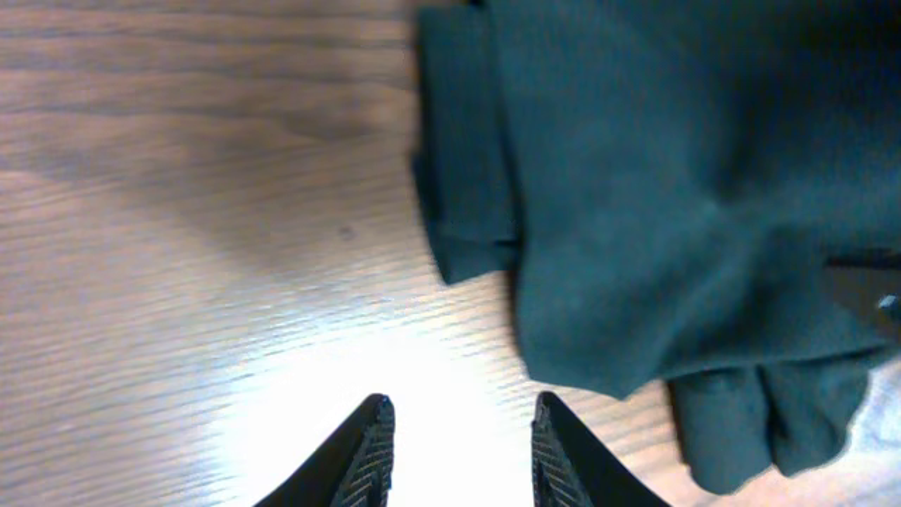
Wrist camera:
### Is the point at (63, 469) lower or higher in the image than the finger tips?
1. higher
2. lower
2. lower

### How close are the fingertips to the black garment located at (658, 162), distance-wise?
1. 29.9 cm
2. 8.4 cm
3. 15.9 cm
3. 15.9 cm

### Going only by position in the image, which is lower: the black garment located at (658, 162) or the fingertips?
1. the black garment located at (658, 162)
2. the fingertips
2. the fingertips

